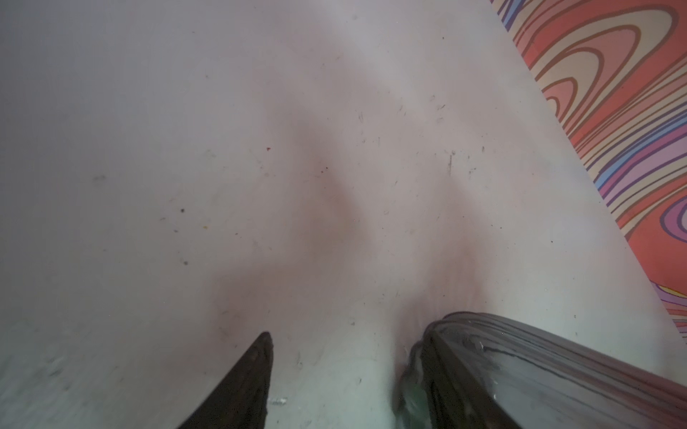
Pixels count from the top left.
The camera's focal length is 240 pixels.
Which of these is closer to the viewer: point (558, 43) or point (313, 75)?
point (313, 75)
does the camera sit more than 10 inches from point (278, 54)
No
please estimate depth for point (115, 144)
Use inches.
3.7
In three-dimensional space, how far apart are point (115, 144) and point (313, 75), in inches?
3.9
